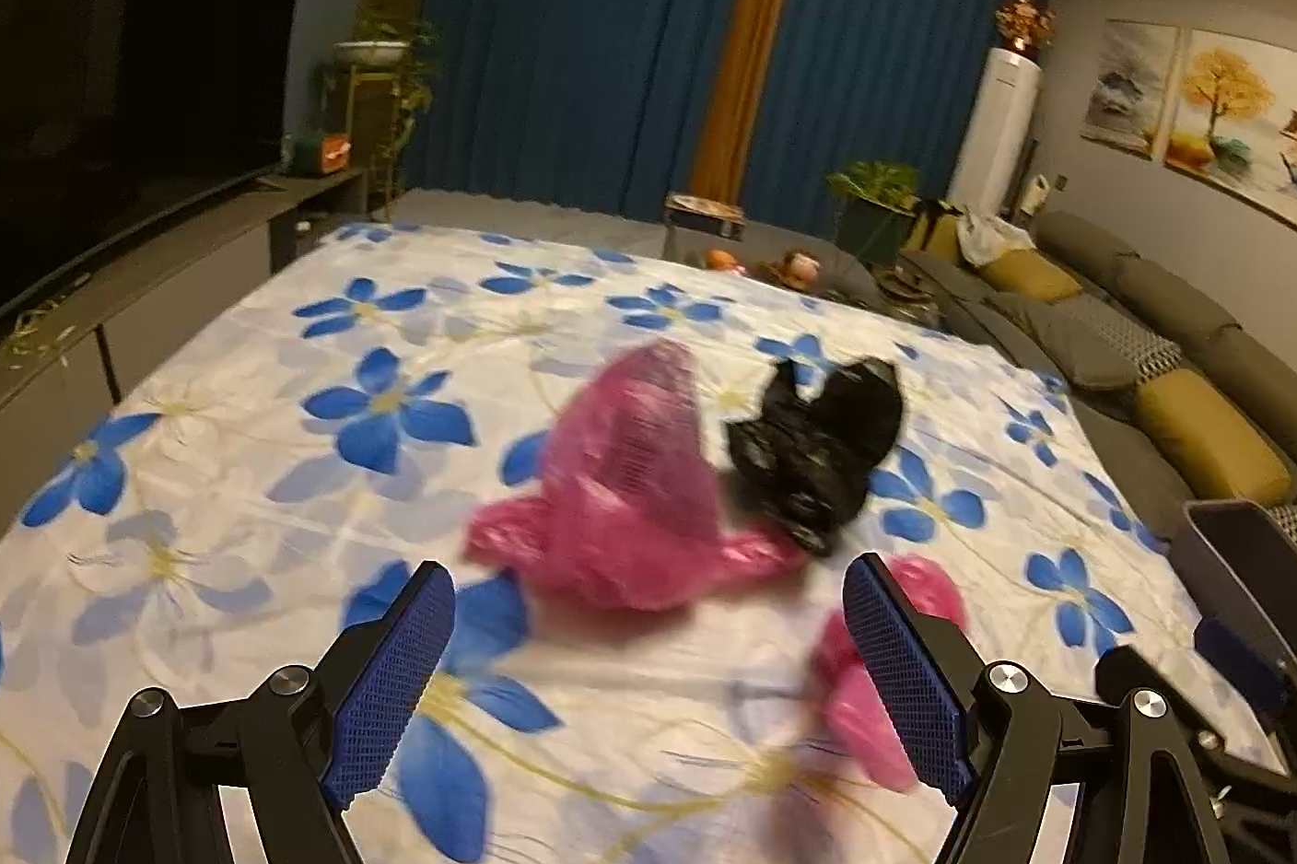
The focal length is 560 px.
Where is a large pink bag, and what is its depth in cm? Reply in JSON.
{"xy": [618, 525], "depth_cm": 18.3}
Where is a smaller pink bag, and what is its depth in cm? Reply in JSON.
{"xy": [853, 708], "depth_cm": 13.9}
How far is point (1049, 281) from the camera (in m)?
1.919
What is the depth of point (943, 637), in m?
0.081
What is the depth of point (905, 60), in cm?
250.9
